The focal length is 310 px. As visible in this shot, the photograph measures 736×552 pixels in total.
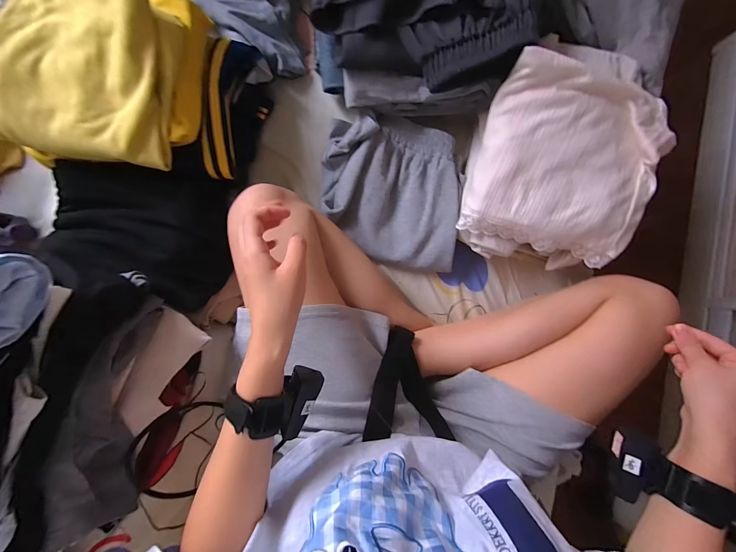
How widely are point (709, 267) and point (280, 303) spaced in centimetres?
150.1

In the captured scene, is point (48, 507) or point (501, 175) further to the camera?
point (501, 175)

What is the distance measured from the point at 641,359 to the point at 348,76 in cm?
56.6

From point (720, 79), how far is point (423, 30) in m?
1.578

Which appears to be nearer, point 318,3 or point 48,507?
point 48,507

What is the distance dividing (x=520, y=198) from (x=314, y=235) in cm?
29.3

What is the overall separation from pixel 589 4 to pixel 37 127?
2.460 feet

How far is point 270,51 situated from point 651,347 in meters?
0.693

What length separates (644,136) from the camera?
416 mm

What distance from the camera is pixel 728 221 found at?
3.671 feet

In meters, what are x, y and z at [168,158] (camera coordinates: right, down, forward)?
(-0.251, -0.148, 0.392)

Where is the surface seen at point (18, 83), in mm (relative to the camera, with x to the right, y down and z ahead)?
(-398, -220, 355)

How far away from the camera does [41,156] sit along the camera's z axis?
40.9 cm

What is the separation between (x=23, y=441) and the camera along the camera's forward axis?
261 millimetres

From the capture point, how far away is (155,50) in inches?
14.24

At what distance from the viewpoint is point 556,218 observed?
437mm

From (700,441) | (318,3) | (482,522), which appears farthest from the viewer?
(318,3)

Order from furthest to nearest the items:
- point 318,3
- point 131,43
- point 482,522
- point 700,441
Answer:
1. point 318,3
2. point 131,43
3. point 700,441
4. point 482,522

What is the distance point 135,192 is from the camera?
1.351 ft

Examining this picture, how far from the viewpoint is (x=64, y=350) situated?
0.286m

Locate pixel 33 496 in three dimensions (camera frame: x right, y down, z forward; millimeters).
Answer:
(-282, 186, 262)

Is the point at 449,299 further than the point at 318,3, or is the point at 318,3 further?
the point at 449,299

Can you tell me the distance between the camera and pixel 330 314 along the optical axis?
40.7 cm
